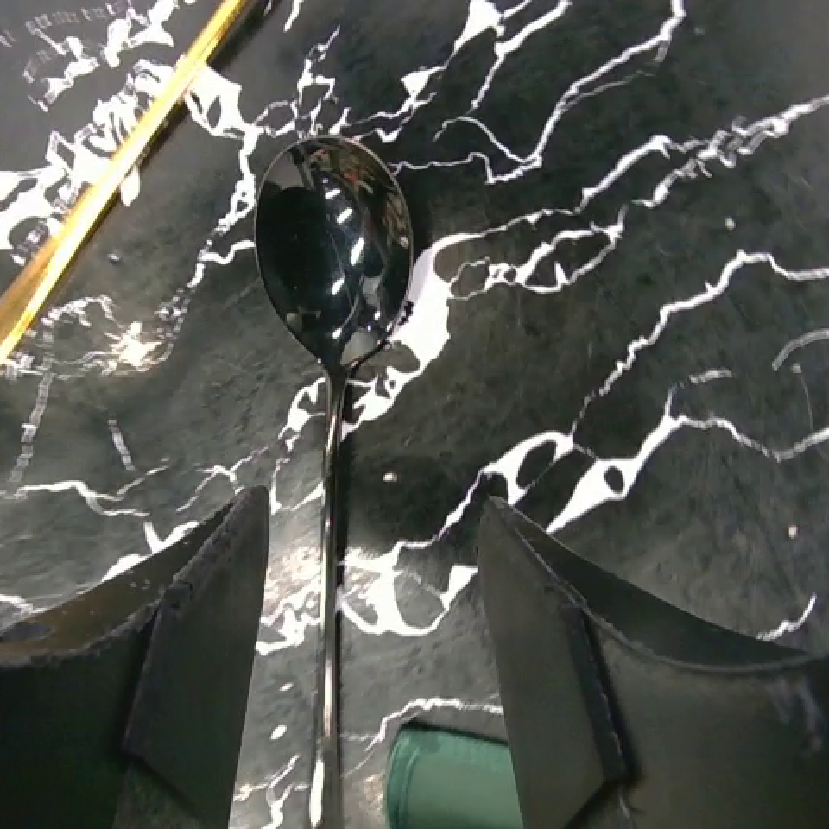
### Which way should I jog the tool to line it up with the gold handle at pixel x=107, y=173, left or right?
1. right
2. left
2

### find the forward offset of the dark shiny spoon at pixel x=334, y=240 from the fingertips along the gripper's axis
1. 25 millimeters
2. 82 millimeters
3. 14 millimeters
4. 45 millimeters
4

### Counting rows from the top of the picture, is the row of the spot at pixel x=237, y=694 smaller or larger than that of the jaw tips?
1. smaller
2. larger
2

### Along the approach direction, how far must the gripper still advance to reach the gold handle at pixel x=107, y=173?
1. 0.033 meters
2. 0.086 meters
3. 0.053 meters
2

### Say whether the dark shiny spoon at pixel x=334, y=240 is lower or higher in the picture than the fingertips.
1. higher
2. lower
1

